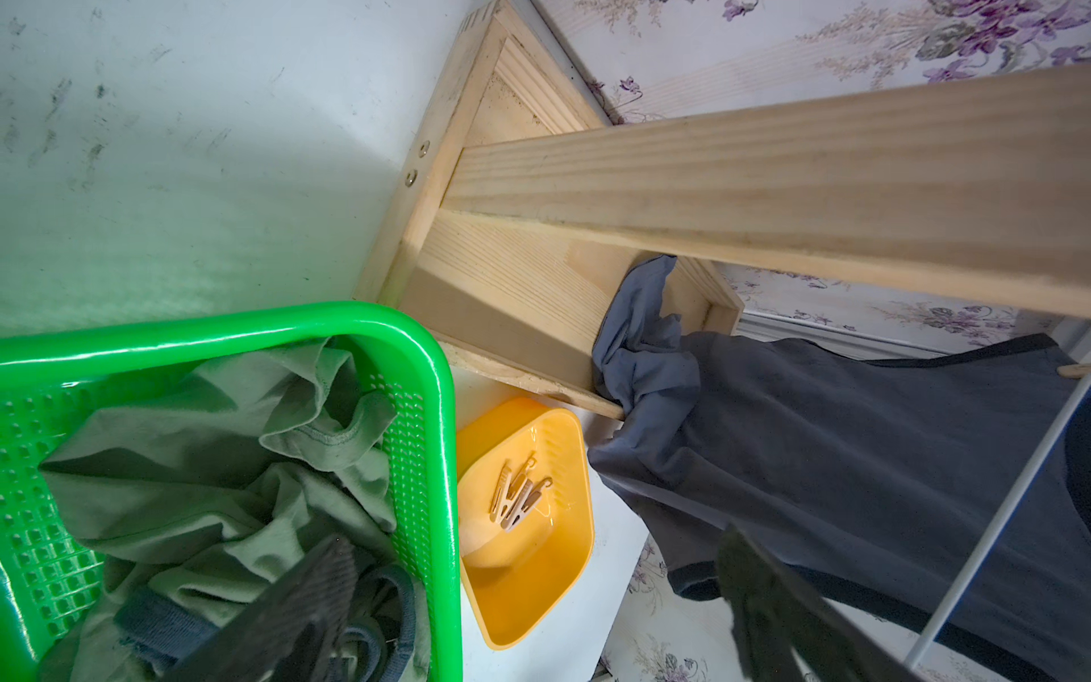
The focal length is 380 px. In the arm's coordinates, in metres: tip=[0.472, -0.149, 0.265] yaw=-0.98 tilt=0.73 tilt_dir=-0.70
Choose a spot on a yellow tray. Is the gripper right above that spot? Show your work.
Yellow tray: pixel (520, 569)
Going straight down, the gripper lands at: (315, 332)
Error right in the picture ≈ 0.179 m
Error up in the picture ≈ -0.321 m
Picture right, in the arm's axes = (cos(yaw), sin(yaw)) = (cos(-0.98), sin(-0.98)) = (0.557, -0.830)
Picture up, in the arm's axes = (-sin(yaw), cos(yaw)) = (0.830, 0.557)
Move = error right × picture right + error up × picture up = 0.179 × (0.557, -0.830) + (-0.321) × (0.830, 0.557) = (-0.167, -0.327) m
Target = tip + move = (0.472, -0.149) + (-0.167, -0.327) = (0.305, -0.476) m
Distance to move = √((-0.167)² + (-0.327)²) = 0.367 m
Lined up (within 0.02 m)? 0.367 ≥ 0.02, so no
